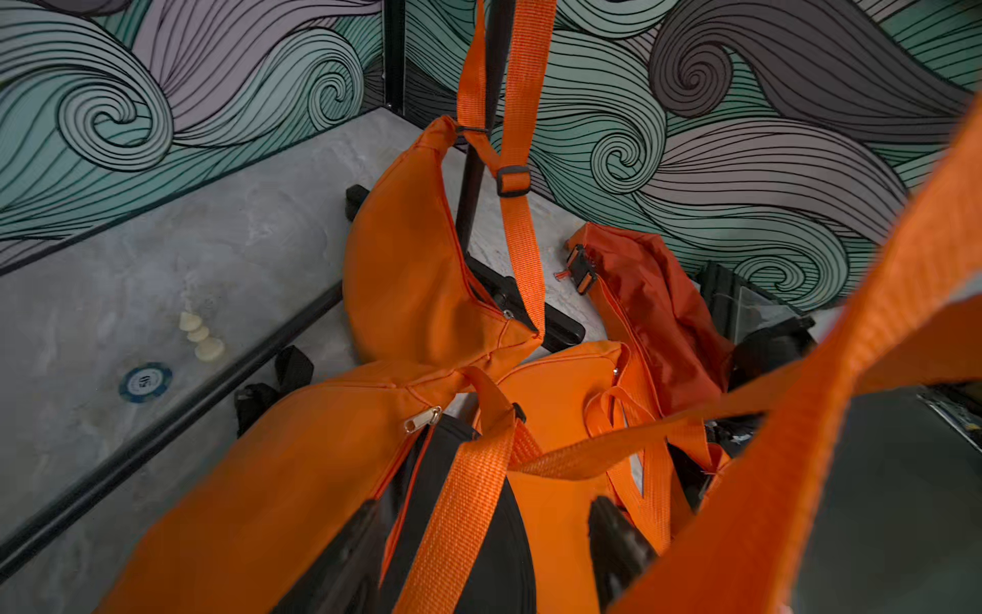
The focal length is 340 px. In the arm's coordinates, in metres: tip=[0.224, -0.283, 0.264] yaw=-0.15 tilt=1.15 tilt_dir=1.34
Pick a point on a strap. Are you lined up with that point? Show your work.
Strap: at (527, 52)
Where the gripper would land if lowered vertically: (449, 548)
Error right in the picture ≈ 0.019 m
Error up in the picture ≈ 0.230 m
Picture right, in the arm's axes = (cos(yaw), sin(yaw)) = (cos(-0.15), sin(-0.15)) = (0.989, -0.149)
Picture up, in the arm's axes = (-sin(yaw), cos(yaw)) = (0.149, 0.989)
Move = error right * picture right + error up * picture up = 0.019 * (0.989, -0.149) + 0.230 * (0.149, 0.989) = (0.053, 0.225) m
New position = tip + move = (0.224, -0.283) + (0.053, 0.225) = (0.277, -0.058) m
Distance to move = sqrt(0.053^2 + 0.225^2) = 0.231 m
Lined up (within 0.02 m)? 0.231 >= 0.02, so no
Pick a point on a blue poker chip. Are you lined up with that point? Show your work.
Blue poker chip: at (144, 382)
Where the gripper would land if lowered vertically: (449, 548)
Error right in the picture ≈ -0.290 m
Error up in the picture ≈ 0.141 m
Picture right, in the arm's axes = (cos(yaw), sin(yaw)) = (cos(-0.15), sin(-0.15)) = (0.989, -0.149)
Picture up, in the arm's axes = (-sin(yaw), cos(yaw)) = (0.149, 0.989)
Move = error right * picture right + error up * picture up = -0.290 * (0.989, -0.149) + 0.141 * (0.149, 0.989) = (-0.266, 0.183) m
New position = tip + move = (0.224, -0.283) + (-0.266, 0.183) = (-0.042, -0.100) m
Distance to move = sqrt((-0.266)^2 + 0.183^2) = 0.323 m
Lined up (within 0.02 m)? 0.323 >= 0.02, so no
